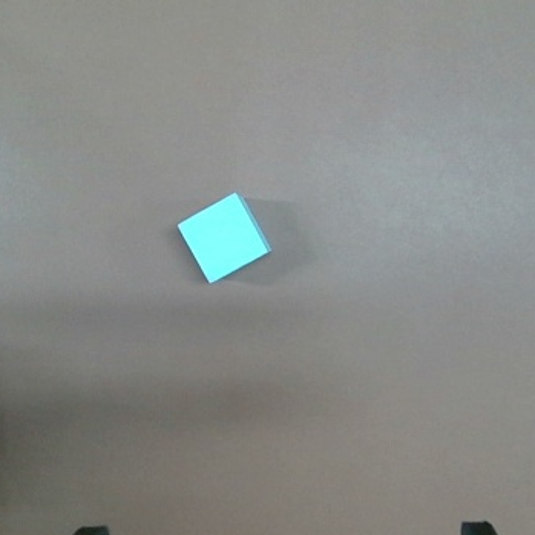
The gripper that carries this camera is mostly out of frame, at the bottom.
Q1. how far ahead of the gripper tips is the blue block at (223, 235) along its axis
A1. about 36.7 centimeters

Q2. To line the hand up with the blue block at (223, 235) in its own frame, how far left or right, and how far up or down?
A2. left: 7.6 centimeters; up: 8.7 centimeters

